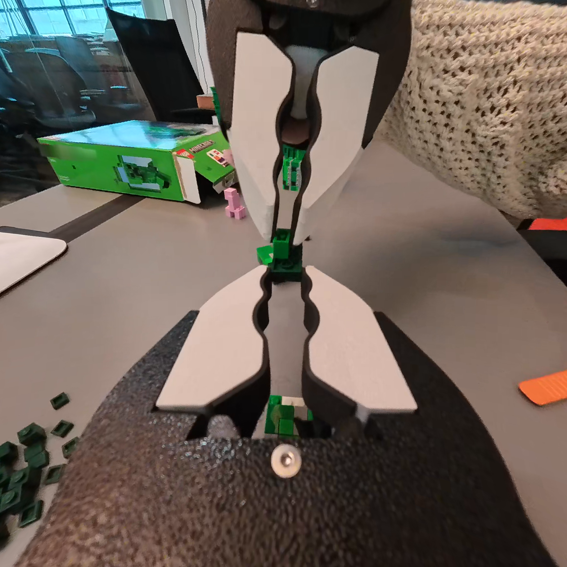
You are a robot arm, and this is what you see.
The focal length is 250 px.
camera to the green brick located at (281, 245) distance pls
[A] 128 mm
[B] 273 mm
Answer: [A]
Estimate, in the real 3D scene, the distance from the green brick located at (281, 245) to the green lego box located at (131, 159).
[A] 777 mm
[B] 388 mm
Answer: [B]
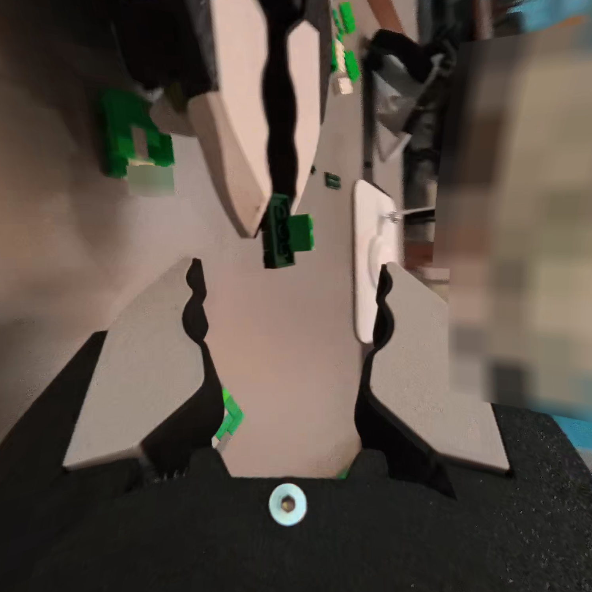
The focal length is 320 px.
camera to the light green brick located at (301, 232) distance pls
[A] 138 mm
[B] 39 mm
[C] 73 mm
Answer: [A]
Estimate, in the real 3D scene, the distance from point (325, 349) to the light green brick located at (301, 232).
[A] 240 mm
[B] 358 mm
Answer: [A]
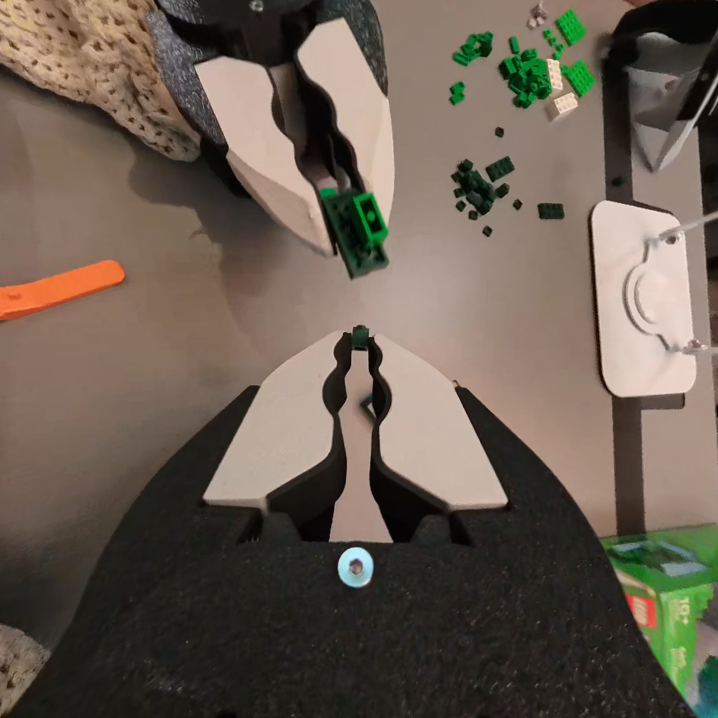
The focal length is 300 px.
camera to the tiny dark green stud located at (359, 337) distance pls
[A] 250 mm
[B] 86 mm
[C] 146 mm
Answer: [C]
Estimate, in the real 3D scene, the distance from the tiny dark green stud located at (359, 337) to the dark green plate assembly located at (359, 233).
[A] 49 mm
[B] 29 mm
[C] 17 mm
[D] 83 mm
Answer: [A]
